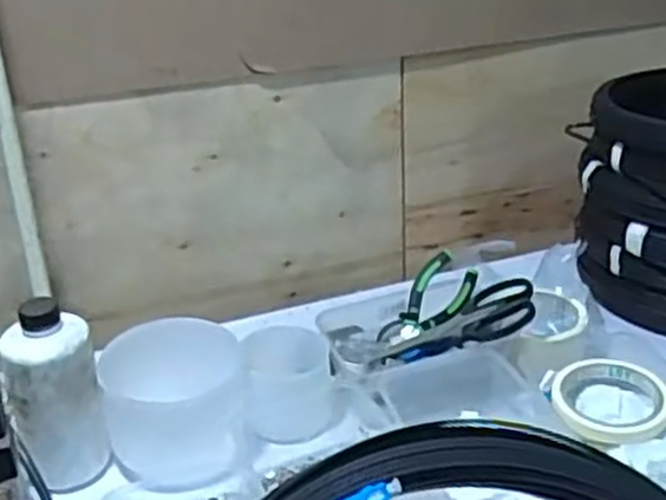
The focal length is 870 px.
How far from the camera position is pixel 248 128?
1.01 m

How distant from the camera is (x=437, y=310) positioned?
0.86 meters

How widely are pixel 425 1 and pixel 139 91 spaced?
35.9 centimetres

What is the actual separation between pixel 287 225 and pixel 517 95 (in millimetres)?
347

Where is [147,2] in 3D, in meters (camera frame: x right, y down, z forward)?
(-0.196, -0.260, 0.907)

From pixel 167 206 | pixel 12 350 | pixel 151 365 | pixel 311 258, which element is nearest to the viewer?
pixel 12 350

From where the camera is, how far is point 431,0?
103.6 cm

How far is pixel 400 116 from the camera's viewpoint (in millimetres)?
1083

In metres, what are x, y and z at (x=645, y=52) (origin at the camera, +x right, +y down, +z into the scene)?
(0.414, -0.261, 1.127)

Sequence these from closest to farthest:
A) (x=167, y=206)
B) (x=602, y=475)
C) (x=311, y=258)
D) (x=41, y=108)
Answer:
(x=602, y=475) → (x=41, y=108) → (x=167, y=206) → (x=311, y=258)

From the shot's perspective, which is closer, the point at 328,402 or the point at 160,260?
the point at 328,402

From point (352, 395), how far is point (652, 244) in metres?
0.35

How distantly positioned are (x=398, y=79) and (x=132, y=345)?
0.48 meters

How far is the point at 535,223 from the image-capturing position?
1.19 m

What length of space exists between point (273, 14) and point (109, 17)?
0.588 ft

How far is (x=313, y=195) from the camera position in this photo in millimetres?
1089

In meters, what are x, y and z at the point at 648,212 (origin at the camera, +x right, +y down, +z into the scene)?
(0.317, -0.038, 0.861)

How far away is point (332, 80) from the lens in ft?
3.38

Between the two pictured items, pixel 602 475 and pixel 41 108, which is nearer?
pixel 602 475

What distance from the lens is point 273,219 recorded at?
1085 millimetres

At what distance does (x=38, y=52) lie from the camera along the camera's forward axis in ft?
2.92

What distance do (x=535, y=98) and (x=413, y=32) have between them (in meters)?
0.20

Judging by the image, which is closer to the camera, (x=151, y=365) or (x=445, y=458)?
(x=445, y=458)
